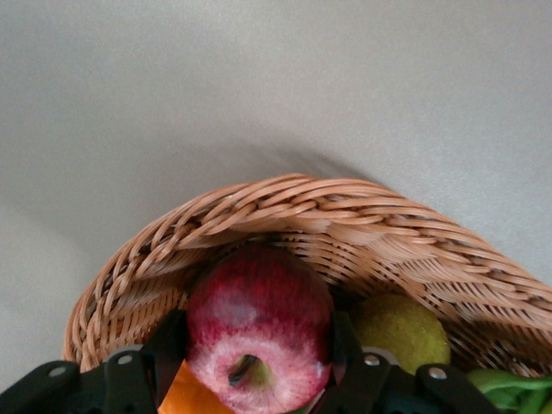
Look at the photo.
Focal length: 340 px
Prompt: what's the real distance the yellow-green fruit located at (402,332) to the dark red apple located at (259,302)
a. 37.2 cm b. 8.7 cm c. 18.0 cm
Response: b

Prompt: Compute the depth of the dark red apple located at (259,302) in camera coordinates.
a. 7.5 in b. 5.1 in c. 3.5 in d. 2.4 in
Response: b

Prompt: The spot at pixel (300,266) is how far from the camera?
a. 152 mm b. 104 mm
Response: a

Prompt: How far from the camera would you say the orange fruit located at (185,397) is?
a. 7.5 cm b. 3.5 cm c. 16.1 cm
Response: c

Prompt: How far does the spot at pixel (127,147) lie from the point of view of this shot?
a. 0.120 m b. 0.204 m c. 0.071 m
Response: b

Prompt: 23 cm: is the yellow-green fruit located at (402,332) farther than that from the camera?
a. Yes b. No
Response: b

